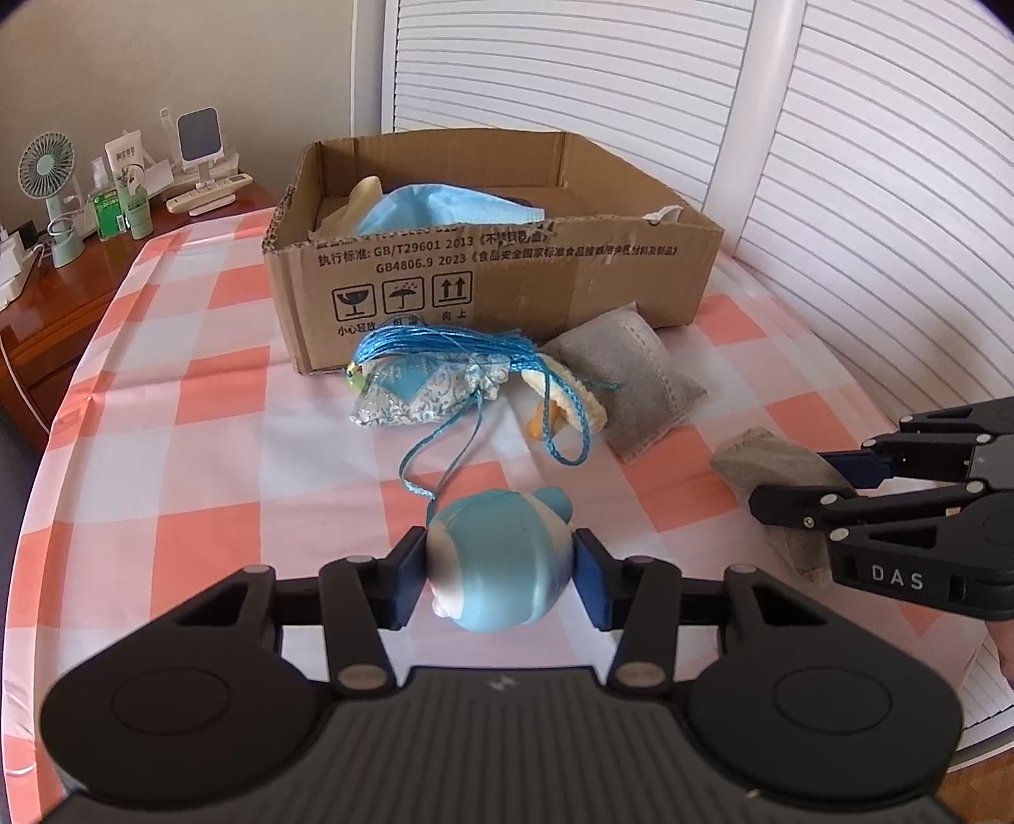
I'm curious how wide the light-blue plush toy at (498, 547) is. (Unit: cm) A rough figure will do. Close to 4cm.
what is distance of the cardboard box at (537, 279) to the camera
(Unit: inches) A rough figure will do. Roughly 9in from the viewpoint.
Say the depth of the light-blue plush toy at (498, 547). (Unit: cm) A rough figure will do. Looks like 12cm.
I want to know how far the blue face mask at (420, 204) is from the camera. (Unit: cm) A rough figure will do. Approximately 27cm.
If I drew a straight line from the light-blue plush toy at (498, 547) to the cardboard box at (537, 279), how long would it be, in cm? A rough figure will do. Roughly 16cm.
